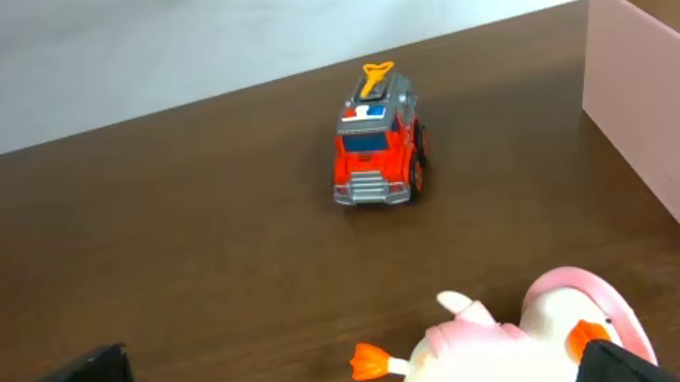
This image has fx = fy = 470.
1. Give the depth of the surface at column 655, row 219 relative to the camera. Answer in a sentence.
The depth of the surface at column 655, row 219 is 0.277 metres.
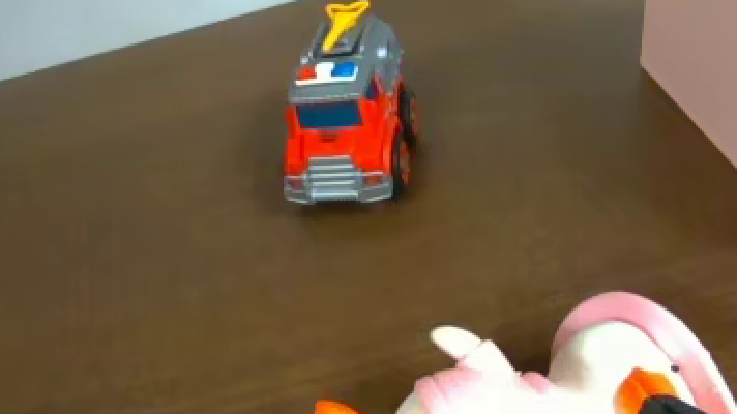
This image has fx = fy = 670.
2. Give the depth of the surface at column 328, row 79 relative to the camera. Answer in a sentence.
The depth of the surface at column 328, row 79 is 0.320 metres.
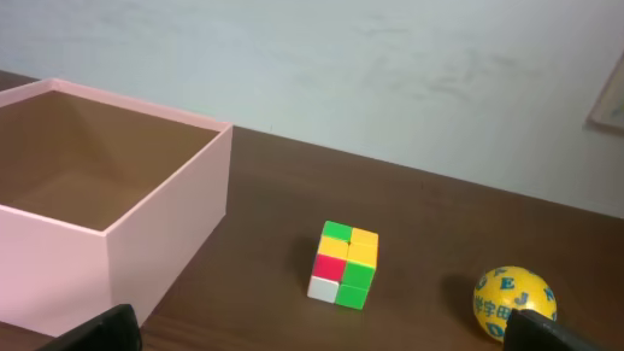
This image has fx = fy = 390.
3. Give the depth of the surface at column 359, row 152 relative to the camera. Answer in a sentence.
The depth of the surface at column 359, row 152 is 0.626 metres.
